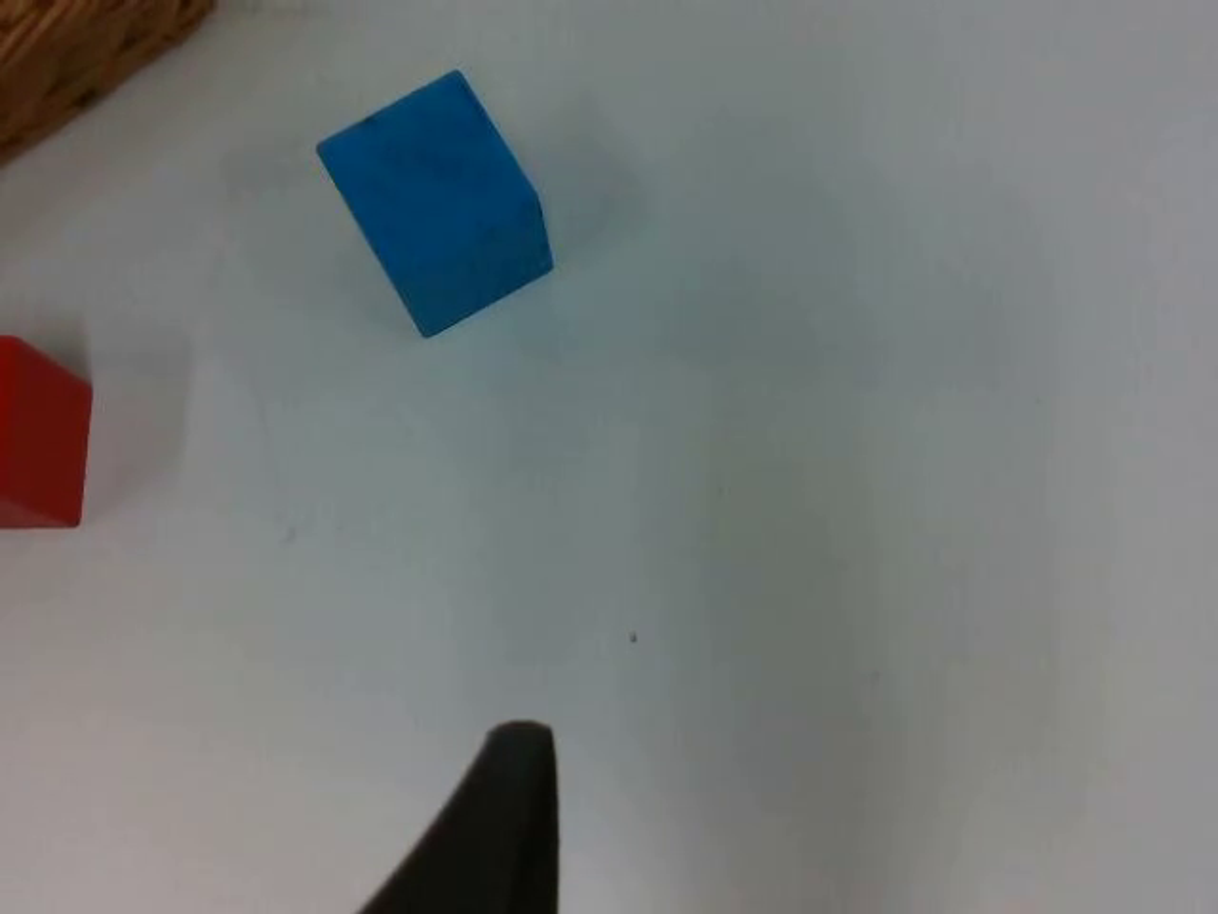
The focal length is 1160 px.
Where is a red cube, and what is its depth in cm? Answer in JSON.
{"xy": [37, 459], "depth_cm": 34.6}
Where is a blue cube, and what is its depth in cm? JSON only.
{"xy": [440, 200], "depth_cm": 34.2}
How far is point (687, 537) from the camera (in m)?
0.364
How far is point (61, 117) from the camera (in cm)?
40.0
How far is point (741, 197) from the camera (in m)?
0.392
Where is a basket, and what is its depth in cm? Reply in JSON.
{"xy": [78, 59], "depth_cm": 37.6}
